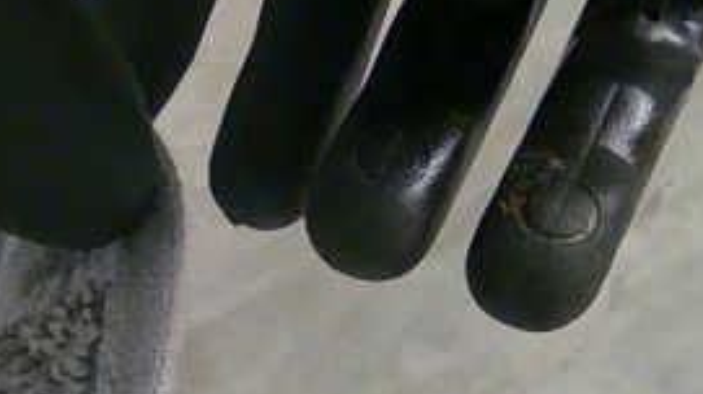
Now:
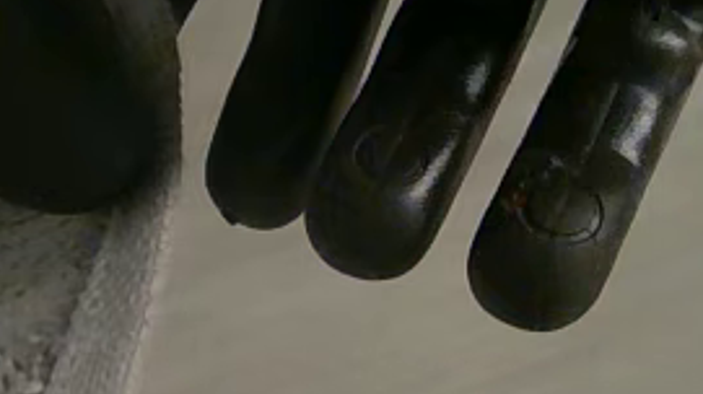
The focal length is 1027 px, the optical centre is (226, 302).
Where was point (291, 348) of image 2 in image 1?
out of view
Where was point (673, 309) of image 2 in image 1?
out of view
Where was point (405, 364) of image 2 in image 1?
out of view
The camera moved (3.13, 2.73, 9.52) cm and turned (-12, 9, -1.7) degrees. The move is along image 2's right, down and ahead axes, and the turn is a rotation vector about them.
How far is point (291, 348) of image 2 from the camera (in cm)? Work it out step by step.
In image 1: out of view, so can't triangulate
Depth ≈ 57.6 cm
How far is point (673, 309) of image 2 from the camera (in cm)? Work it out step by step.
In image 1: out of view, so can't triangulate
Depth ≈ 53.7 cm
